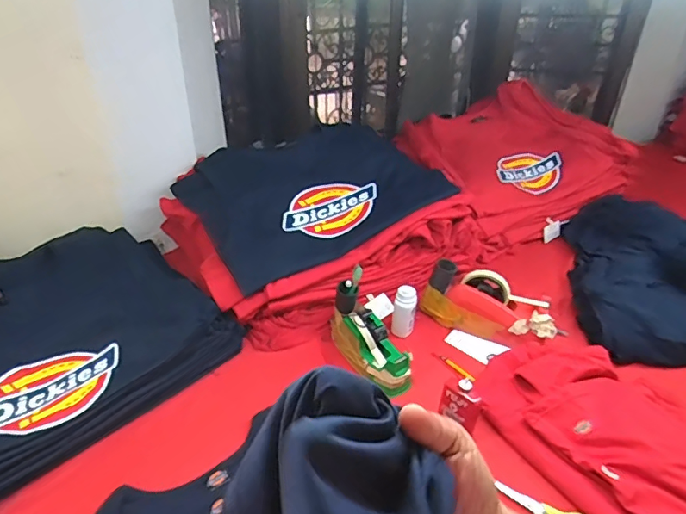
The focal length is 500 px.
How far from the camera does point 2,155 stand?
3.004ft

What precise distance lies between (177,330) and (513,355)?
579 millimetres

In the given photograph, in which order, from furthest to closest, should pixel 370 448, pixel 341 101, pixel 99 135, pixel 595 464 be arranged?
pixel 341 101, pixel 99 135, pixel 595 464, pixel 370 448

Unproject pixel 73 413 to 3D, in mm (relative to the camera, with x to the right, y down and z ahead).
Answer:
(-399, 232, 707)

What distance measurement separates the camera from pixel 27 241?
0.988 metres

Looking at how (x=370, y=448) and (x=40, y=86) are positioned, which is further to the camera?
(x=40, y=86)

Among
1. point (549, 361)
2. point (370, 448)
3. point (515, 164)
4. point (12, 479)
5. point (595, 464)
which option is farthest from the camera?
point (515, 164)

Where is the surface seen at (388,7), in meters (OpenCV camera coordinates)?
(0.149, -0.839, 1.682)

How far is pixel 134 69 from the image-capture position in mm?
949

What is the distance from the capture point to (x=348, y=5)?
1.690 meters

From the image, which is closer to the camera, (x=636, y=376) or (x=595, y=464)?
(x=595, y=464)

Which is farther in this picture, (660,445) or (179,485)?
(660,445)

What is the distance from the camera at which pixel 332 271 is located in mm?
933

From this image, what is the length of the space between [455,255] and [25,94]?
0.910 m

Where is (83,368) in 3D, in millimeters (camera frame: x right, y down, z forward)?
(-420, 181, 773)

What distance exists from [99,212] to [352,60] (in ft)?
3.729

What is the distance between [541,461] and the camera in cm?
75.1

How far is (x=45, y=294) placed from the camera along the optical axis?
2.700 ft

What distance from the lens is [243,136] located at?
1.666 meters

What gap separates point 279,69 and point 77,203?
79.3 centimetres

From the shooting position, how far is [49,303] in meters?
0.817

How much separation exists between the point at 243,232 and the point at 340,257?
195 mm

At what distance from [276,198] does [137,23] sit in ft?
1.378
